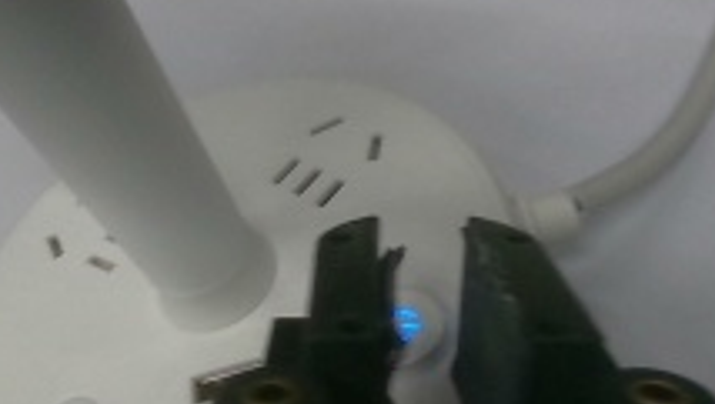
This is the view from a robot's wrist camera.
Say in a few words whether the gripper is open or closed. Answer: It is open.
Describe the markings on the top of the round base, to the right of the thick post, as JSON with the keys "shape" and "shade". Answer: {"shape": "short, narrow slots", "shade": "dark"}
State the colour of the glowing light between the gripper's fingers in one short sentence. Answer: The glowing light is blue.
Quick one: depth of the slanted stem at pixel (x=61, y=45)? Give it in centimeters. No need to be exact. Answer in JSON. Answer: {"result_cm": 9}
